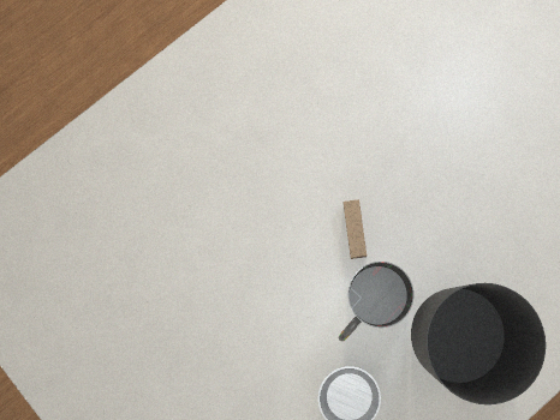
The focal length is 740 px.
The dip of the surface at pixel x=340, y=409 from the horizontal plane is 1°.
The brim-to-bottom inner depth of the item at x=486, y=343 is 21 cm.
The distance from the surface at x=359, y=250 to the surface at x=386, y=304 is 9 cm.
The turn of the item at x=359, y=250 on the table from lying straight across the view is 83°.
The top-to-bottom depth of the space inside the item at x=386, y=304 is 10 cm.
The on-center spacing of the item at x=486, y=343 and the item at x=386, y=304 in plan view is 12 cm.
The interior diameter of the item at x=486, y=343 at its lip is 13 cm.
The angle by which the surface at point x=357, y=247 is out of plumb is 90°.
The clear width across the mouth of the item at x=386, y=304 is 8 cm.
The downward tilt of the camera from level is 81°.
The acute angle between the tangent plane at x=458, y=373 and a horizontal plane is 0°.
